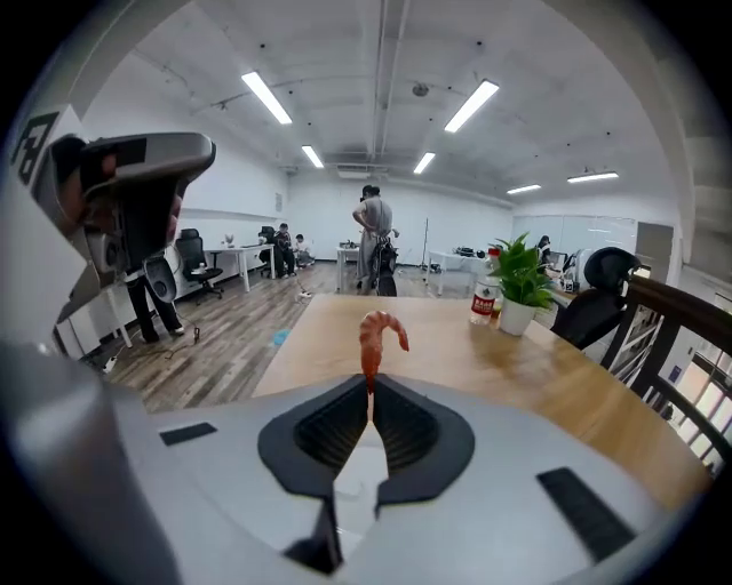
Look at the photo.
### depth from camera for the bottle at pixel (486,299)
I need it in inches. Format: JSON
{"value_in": 18.4}

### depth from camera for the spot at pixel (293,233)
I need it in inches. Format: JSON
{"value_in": 224.6}

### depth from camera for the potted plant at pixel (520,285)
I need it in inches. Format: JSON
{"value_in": 15.3}

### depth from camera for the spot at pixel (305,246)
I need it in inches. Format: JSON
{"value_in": 207.8}

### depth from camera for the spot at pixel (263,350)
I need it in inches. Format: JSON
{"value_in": 55.2}

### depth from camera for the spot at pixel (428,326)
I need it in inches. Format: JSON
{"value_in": 19.0}

